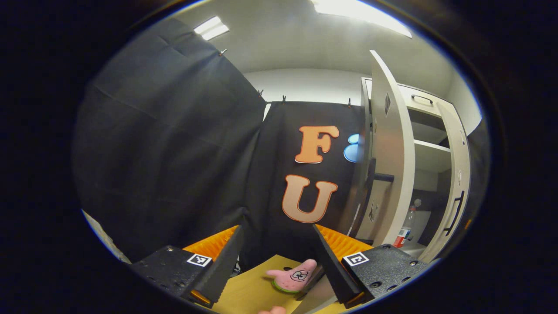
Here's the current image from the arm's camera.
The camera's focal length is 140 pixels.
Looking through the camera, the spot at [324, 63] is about 136.1cm away.
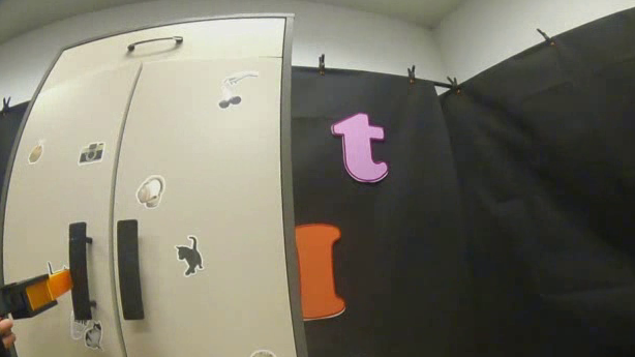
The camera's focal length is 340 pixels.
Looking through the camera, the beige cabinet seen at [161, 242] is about 45.0cm away.
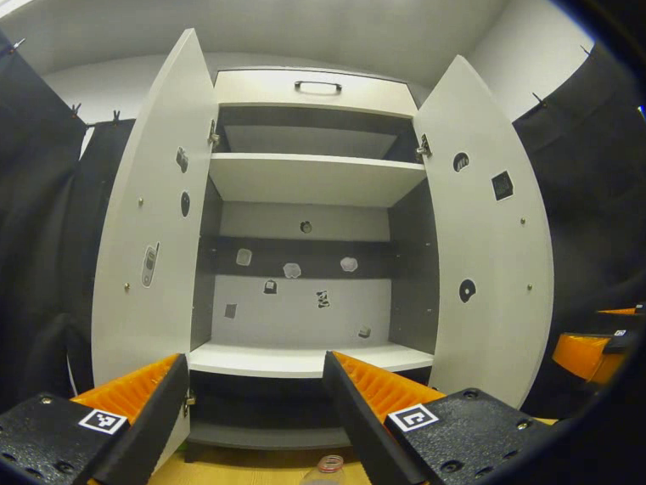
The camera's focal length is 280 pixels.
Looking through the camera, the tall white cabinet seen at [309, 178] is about 59.2cm away.
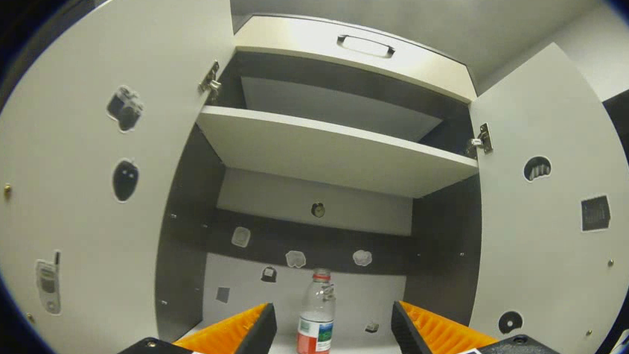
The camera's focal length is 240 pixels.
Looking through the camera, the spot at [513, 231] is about 23.6cm away.
